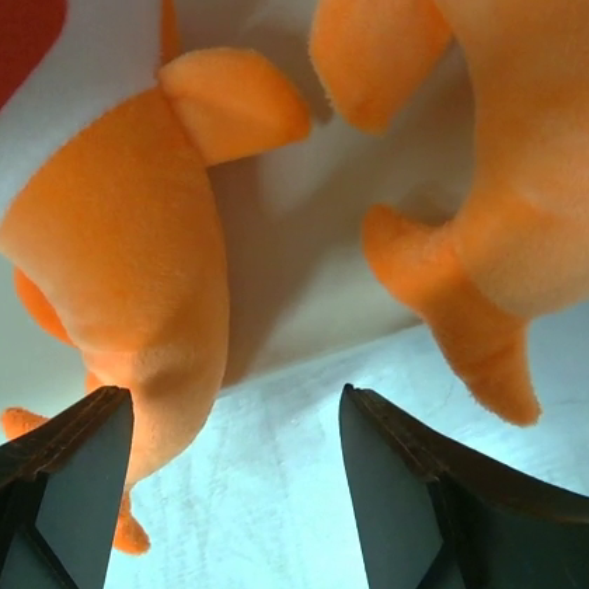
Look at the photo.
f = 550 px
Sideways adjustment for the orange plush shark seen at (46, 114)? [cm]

left 4.6

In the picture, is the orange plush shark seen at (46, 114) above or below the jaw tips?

above

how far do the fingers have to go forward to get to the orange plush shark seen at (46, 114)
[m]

0.048

